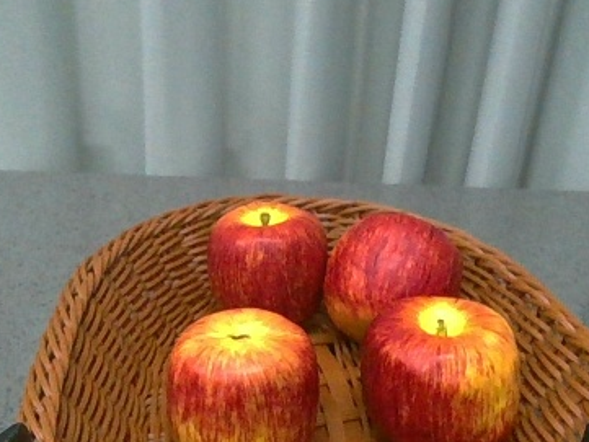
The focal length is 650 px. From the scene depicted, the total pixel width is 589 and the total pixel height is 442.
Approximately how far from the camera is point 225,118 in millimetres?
670

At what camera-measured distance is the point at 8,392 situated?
32.9cm

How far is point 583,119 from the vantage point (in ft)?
2.217

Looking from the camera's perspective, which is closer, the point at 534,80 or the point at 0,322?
the point at 0,322

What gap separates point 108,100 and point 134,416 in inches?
17.48

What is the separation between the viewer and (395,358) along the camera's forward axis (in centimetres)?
26.9

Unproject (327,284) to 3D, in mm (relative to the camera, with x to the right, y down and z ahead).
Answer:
(17, 34, 346)

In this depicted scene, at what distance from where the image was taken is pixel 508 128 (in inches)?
25.97

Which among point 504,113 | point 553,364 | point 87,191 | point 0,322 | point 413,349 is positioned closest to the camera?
point 413,349

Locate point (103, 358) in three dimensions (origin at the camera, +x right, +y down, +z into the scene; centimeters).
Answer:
(-9.0, 6.4, 29.6)

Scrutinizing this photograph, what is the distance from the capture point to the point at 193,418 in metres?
0.249

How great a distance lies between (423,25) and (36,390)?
0.494 m

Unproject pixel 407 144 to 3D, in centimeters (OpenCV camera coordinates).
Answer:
(10.9, -7.3, 66.2)

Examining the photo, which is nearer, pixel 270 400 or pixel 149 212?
pixel 270 400

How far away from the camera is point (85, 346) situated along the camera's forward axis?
282 millimetres

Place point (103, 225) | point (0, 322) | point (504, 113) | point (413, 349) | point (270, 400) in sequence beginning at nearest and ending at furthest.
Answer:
point (270, 400) < point (413, 349) < point (0, 322) < point (103, 225) < point (504, 113)

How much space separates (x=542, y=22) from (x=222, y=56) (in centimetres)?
29.0

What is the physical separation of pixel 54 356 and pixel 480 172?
0.518m

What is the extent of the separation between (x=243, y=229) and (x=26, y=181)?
0.360m

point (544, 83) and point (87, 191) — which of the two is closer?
point (87, 191)

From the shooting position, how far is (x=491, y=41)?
64.3 cm

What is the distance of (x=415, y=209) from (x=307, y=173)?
0.396 feet

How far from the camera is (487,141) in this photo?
667 mm
